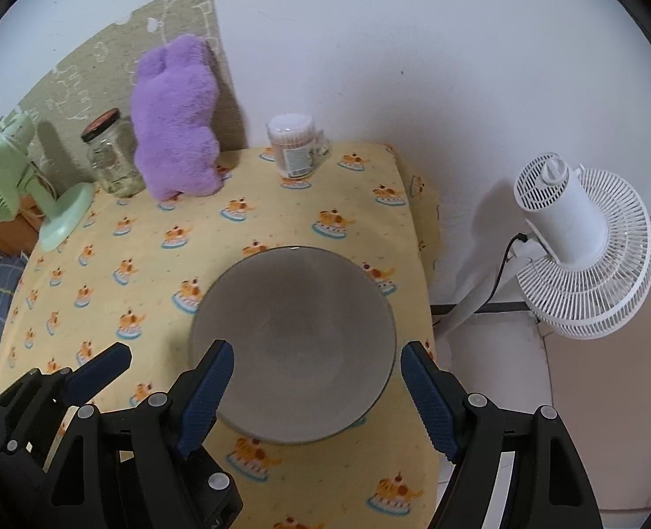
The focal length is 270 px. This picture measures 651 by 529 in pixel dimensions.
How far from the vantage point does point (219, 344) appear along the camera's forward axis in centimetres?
10.5

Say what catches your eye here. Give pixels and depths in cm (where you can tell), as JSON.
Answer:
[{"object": "cotton-swab tub", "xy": [295, 147], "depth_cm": 29.1}, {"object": "green fan", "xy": [20, 175]}, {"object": "purple plush toy", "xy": [172, 118], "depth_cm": 24.3}, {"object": "large grey bowl", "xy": [292, 342]}, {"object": "glass jar", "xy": [110, 158]}, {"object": "yellow-clothed table", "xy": [156, 254], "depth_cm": 28.1}]

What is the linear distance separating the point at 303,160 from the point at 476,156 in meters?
0.299

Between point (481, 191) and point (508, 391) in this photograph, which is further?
point (508, 391)

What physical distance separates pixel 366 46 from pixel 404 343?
34.4 cm

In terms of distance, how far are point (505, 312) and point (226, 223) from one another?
3.688ft

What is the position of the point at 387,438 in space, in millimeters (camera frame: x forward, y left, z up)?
(175, -50, -134)

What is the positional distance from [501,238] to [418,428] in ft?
1.780

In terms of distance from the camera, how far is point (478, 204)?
1.549 ft

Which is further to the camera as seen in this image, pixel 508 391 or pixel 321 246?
pixel 508 391

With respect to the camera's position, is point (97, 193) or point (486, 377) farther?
point (486, 377)

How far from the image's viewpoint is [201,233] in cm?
29.3

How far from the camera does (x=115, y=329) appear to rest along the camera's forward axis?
23.0 centimetres

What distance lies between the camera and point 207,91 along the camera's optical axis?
0.813 feet

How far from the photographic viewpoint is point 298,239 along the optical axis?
0.916 ft

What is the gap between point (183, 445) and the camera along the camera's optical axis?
5.8cm

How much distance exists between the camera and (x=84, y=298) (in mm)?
252

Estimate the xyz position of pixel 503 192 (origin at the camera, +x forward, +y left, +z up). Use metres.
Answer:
(0.438, -0.352, 0.145)
